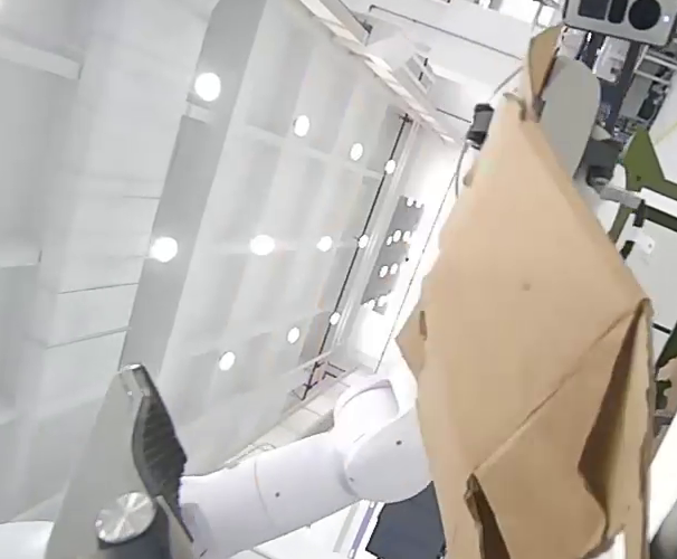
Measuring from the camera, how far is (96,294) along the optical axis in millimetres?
5152

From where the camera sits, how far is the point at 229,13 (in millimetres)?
5585

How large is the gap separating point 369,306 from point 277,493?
7.463 metres

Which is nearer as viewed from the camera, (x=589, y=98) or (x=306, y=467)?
(x=589, y=98)

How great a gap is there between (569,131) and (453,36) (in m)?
6.148

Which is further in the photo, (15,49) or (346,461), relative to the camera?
(15,49)

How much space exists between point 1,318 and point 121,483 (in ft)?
17.388

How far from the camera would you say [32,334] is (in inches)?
192.44

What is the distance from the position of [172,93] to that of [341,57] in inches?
98.24

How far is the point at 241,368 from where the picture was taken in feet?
22.994

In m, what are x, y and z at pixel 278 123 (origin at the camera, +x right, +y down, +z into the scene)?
(-0.674, -1.683, 6.241)

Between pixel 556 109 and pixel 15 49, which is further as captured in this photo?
pixel 15 49

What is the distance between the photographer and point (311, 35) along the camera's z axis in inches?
247.80

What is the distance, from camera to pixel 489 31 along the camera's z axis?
18.108 ft

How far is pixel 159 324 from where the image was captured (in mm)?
5737

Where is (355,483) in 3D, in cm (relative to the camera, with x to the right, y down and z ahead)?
(1.2, 21.9, 55.5)

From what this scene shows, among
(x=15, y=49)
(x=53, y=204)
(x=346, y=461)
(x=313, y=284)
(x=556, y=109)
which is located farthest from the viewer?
(x=313, y=284)

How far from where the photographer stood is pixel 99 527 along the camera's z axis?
0.080 metres

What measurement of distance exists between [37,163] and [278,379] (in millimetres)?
3961

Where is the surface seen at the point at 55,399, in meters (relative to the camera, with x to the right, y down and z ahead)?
(-2.488, 1.075, 5.022)

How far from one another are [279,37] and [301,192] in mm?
1813

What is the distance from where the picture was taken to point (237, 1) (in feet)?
18.264

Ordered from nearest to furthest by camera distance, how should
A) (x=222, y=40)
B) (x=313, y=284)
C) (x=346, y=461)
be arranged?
(x=346, y=461) → (x=222, y=40) → (x=313, y=284)
